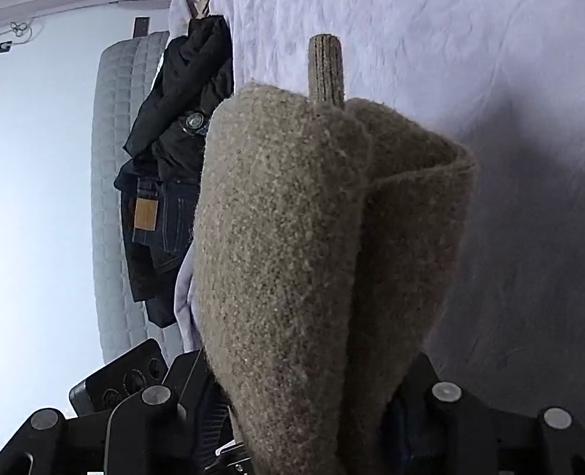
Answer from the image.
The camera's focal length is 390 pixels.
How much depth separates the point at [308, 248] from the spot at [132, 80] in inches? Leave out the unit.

59.5

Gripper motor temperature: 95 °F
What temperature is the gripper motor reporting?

The gripper motor is reporting 95 °F.

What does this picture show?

It shows a folded, fuzzy grey-brown piece of fabric at a black gripper, with a pale lavender cloth and some dark clothes behind it.

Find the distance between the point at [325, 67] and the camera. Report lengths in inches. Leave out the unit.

3.0

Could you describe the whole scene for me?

A fuzzy grey-brown piece of fabric is held up close to the camera, above a pale lavender cloth surface. Dark clothing, including something that looks like denim with a tan patch, lies to the upper left near a light grey quilted edge. Black gripper parts are visible along the bottom of the view.

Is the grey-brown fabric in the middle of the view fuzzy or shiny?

Fuzzy

